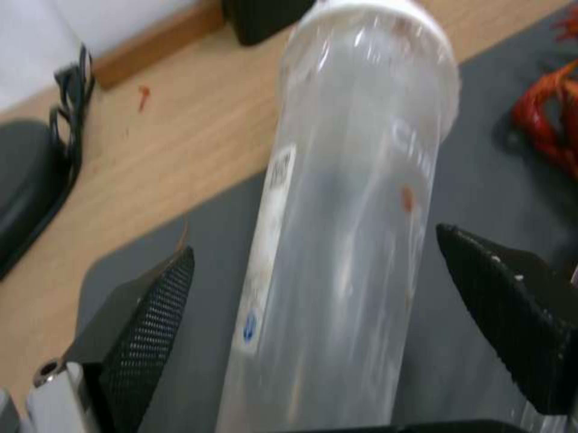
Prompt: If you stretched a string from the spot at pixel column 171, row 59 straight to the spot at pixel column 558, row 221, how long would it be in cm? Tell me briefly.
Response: Roughly 37.4 cm in a straight line.

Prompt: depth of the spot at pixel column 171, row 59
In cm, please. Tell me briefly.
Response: Somewhere near 34.9 cm.

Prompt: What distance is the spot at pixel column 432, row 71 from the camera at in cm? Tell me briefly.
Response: Estimated at 12.5 cm.

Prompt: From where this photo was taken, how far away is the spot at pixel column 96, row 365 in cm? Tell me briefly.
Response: Roughly 6.7 cm from the viewpoint.

